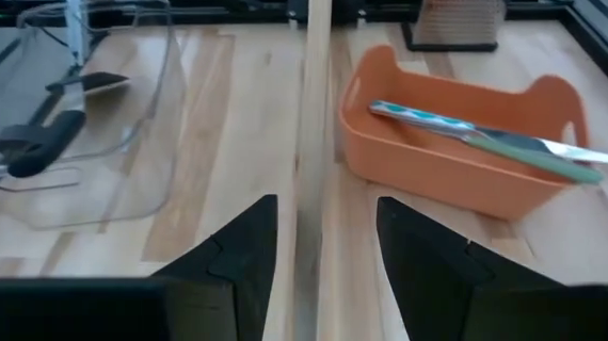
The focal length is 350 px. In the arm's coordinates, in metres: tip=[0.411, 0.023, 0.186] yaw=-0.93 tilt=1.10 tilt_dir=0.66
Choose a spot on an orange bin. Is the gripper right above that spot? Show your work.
Orange bin: pixel (434, 160)
Spot straight below the gripper: below the image
Offset right in the image ~ 0.098 m
Offset up in the image ~ 0.124 m
Image right, in the arm's axes = (cos(yaw), sin(yaw)) = (cos(-0.93), sin(-0.93)) = (0.598, -0.802)
Image up, in the arm's axes = (-sin(yaw), cos(yaw)) = (0.802, 0.598)
Move = offset right * image right + offset up * image up = 0.098 * (0.598, -0.802) + 0.124 * (0.802, 0.598) = (0.158, -0.004) m
New position = tip + move = (0.411, 0.023) + (0.158, -0.004) = (0.569, 0.019) m
Distance to move = sqrt(0.158**2 + (-0.004)**2) = 0.158 m
Lined up (within 0.02 m)? 0.158 >= 0.02, so no
